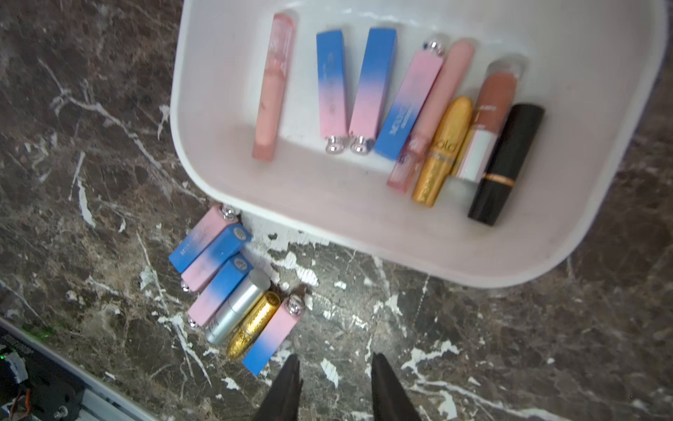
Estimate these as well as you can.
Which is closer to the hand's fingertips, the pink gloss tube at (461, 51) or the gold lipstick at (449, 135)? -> The gold lipstick.
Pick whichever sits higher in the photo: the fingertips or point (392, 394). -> The fingertips.
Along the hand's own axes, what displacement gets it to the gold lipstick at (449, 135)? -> 79 mm to the right / 58 mm up / 106 mm forward.
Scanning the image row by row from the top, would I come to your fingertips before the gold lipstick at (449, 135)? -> No.
